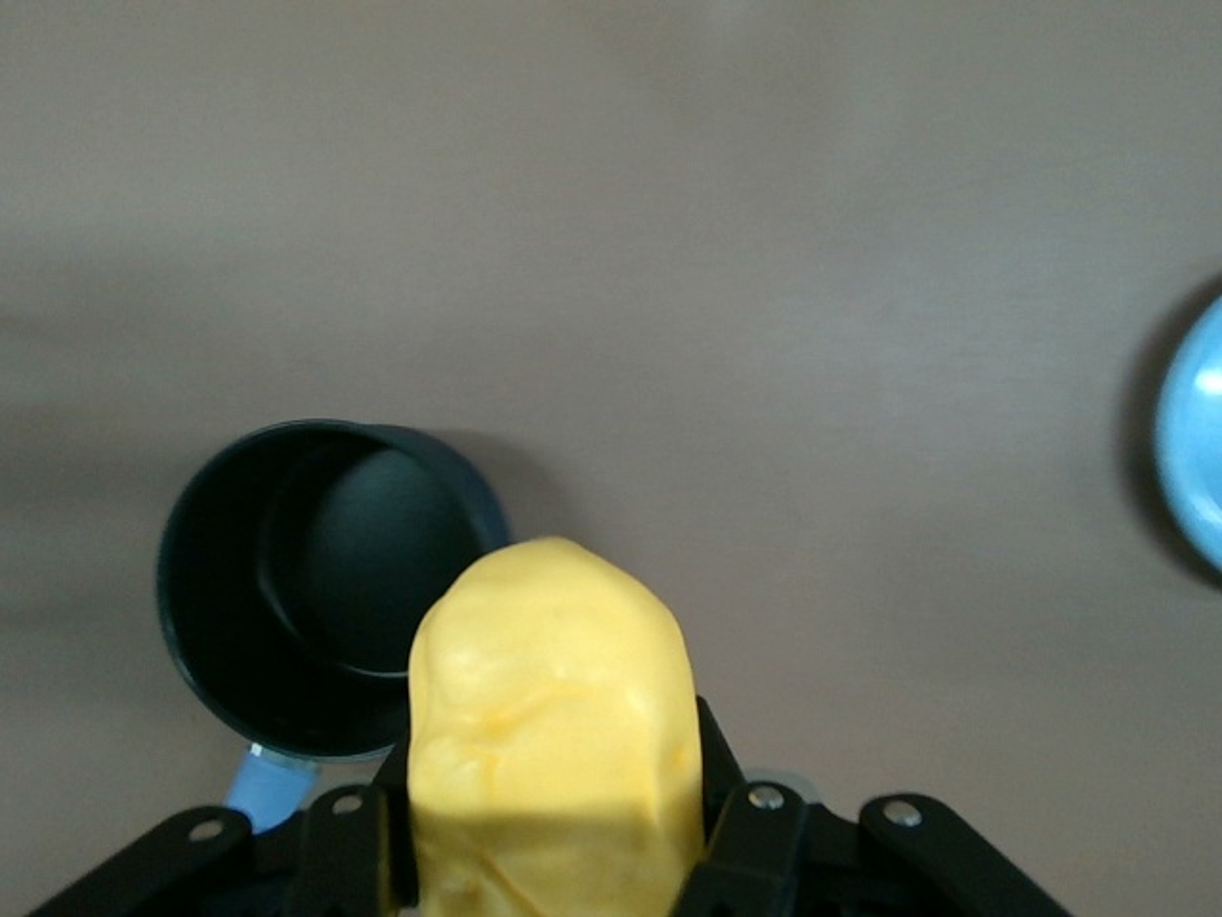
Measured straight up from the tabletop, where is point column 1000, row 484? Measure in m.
around 0.000 metres
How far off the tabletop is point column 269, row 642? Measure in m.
around 0.020 metres
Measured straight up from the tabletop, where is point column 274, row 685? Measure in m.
around 0.039 metres
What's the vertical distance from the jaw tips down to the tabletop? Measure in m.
around 0.271 metres
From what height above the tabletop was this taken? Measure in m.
around 0.429 metres
